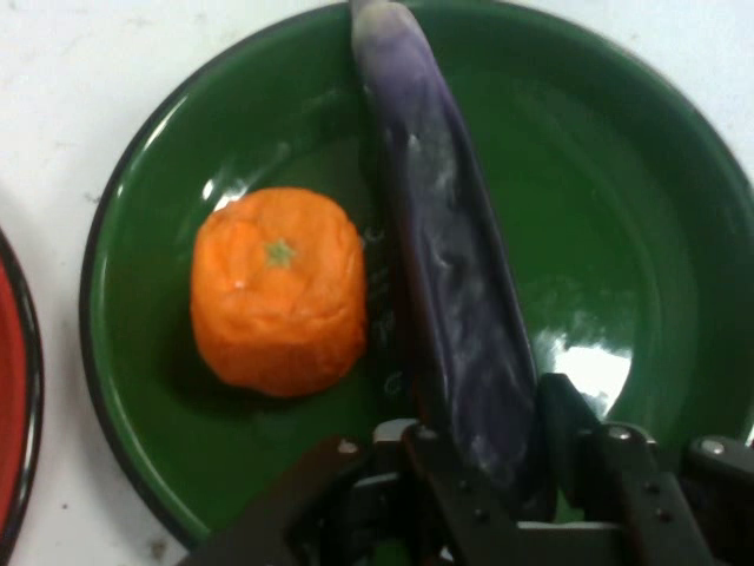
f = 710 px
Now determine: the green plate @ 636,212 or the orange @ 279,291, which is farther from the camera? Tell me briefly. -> the green plate
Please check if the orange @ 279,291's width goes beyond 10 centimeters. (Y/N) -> N
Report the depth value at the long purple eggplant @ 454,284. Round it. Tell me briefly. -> I'd say 18 centimeters.
